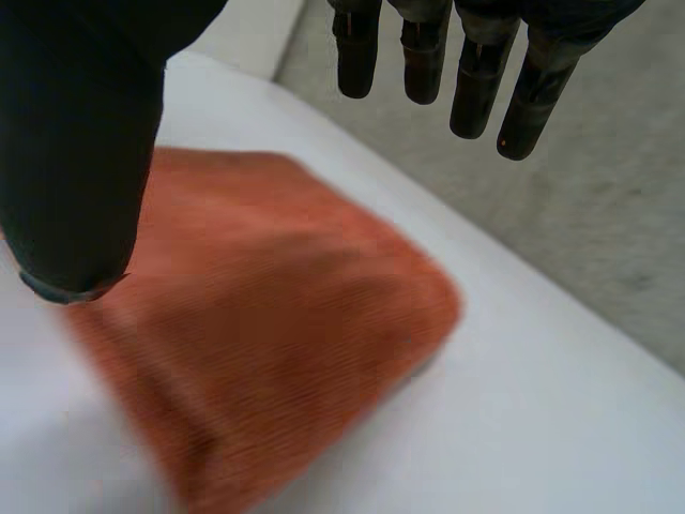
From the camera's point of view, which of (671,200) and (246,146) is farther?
(671,200)

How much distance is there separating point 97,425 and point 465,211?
2.141ft

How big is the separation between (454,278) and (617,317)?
0.33 m

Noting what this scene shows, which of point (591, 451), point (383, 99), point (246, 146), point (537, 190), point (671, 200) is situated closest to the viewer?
point (591, 451)

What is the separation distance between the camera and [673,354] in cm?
56.3

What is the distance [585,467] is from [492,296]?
0.20 meters

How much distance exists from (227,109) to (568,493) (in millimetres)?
530

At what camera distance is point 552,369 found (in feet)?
1.22

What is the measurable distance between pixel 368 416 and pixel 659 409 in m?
0.37

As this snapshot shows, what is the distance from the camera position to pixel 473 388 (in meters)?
0.28

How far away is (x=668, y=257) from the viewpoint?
0.56 metres

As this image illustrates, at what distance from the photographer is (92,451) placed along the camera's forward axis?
143mm

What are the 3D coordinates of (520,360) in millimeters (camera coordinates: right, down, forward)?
(153, 90, 354)

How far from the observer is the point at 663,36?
0.54 meters

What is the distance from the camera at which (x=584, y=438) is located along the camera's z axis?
30.2 cm

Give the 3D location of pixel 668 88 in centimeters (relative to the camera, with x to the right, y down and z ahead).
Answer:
(42.7, -21.4, 54.1)

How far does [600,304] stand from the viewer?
608 mm

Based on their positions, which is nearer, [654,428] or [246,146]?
[654,428]

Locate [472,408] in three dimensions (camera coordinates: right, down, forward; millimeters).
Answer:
(85, 98, 266)

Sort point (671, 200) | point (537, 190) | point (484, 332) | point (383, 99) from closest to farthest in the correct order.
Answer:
1. point (484, 332)
2. point (671, 200)
3. point (537, 190)
4. point (383, 99)

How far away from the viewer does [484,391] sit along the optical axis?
28.9 cm

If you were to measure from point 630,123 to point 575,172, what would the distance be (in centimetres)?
9.0

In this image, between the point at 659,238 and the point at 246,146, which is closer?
the point at 246,146
